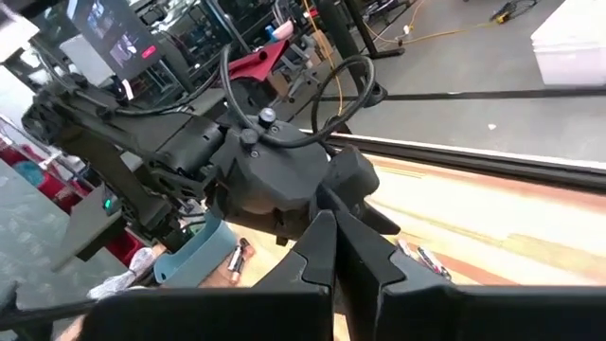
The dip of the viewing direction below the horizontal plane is 30°.
